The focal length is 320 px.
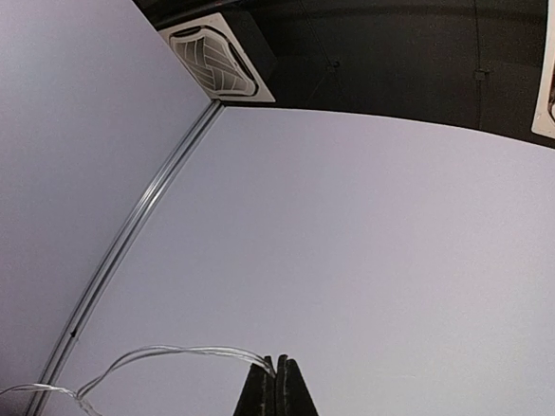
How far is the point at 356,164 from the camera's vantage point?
20.09 inches

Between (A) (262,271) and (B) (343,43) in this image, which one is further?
(B) (343,43)

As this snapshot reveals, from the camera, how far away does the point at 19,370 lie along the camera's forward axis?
0.503 metres

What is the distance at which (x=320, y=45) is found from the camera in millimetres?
2735

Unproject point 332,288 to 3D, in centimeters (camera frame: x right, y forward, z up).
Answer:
(7.5, 42.7, -10.9)

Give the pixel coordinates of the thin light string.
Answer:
(170, 350)

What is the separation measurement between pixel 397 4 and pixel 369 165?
88.43 inches

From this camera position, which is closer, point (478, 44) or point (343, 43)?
point (478, 44)

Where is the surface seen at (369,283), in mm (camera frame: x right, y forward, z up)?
(121, 406, -99)

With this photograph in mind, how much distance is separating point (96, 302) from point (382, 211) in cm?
61.6

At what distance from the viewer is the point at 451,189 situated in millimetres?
414

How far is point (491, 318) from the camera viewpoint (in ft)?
1.023

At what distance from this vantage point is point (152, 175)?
705 millimetres

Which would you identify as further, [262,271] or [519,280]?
[262,271]

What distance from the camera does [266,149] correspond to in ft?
2.039

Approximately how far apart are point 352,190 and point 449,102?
103.75 inches

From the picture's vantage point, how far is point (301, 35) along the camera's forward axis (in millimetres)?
2731

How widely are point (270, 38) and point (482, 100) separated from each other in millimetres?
2072
